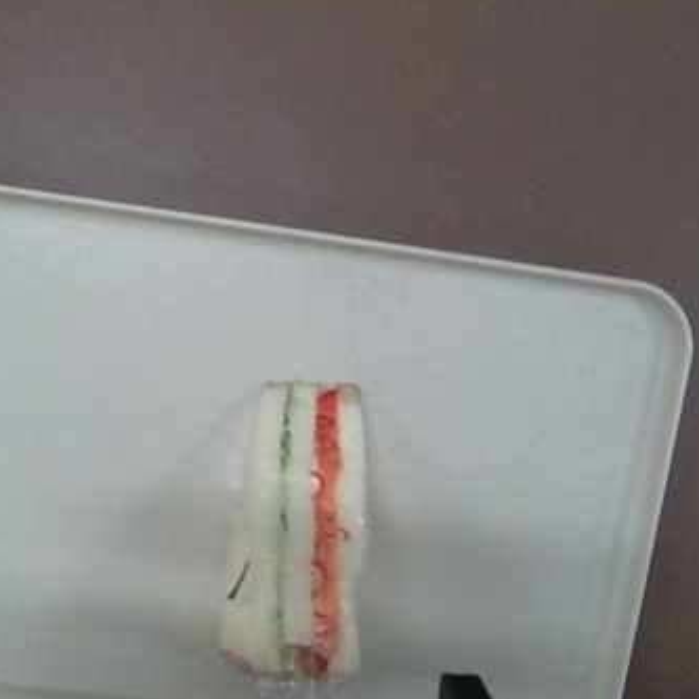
Identify whether the tray at <72, 435> is left or right of the gripper in the image. Tell me briefly.
Left for the tray at <72, 435>.
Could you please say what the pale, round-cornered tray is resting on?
A brownish surface
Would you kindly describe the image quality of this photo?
The photo is somewhat soft and grainy, with muted colours.
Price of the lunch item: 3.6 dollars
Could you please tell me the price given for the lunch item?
3.6 dollars
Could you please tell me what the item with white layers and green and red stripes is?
It is a sandwich in clear plastic wrapping.
